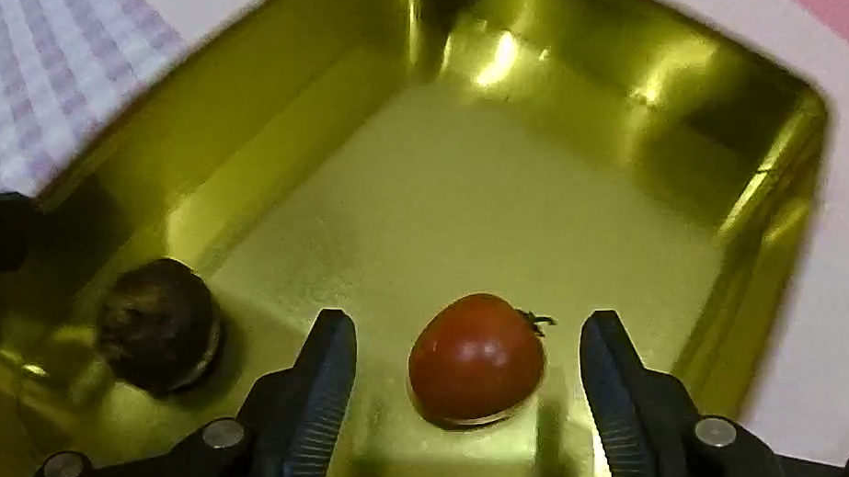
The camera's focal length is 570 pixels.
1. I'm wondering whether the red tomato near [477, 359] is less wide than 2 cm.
No.
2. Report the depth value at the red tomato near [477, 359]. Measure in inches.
5.0 in.
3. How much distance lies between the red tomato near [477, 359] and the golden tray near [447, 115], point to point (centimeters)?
9.9 cm.
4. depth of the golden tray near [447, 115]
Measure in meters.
0.201 m.
